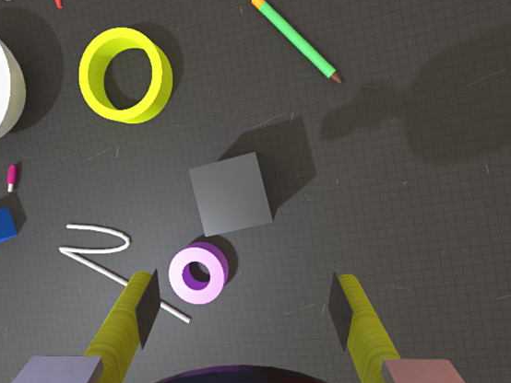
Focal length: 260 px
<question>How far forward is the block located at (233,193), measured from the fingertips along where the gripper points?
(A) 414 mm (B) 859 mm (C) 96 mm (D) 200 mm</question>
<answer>(C) 96 mm</answer>
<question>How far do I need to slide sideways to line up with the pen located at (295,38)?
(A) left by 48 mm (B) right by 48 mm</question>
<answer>(B) right by 48 mm</answer>
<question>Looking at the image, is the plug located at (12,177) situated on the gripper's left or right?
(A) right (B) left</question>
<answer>(B) left</answer>
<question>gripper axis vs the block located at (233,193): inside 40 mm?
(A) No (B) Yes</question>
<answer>(B) Yes</answer>
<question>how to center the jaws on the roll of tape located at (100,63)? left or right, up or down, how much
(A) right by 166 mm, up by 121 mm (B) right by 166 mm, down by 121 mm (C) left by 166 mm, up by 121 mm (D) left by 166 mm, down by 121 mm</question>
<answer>(C) left by 166 mm, up by 121 mm</answer>
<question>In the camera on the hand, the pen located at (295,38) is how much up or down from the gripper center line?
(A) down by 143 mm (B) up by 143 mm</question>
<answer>(B) up by 143 mm</answer>
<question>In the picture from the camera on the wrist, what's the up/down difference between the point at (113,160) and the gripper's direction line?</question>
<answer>Up by 14 mm</answer>
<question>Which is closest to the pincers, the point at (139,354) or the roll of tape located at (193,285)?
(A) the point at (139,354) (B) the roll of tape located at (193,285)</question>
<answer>(B) the roll of tape located at (193,285)</answer>
